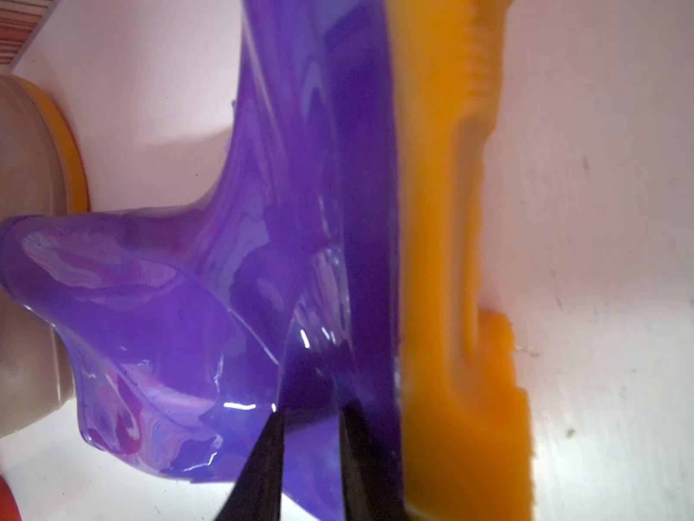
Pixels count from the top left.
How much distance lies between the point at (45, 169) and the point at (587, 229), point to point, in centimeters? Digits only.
31.2
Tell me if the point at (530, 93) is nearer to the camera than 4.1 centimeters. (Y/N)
N
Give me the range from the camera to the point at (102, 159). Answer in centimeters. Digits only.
19.6
